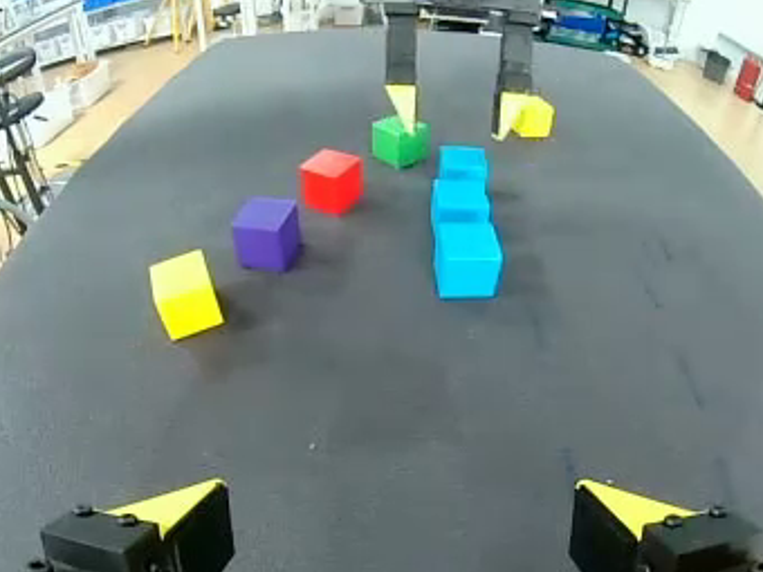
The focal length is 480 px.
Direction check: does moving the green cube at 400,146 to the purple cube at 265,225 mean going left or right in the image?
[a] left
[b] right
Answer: a
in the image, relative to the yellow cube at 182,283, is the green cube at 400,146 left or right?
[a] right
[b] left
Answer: a
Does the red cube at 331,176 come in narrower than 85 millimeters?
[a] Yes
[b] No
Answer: a
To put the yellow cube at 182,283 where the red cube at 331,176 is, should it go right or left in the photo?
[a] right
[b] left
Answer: a
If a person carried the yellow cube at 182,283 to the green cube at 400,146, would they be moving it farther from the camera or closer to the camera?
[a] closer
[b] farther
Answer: b
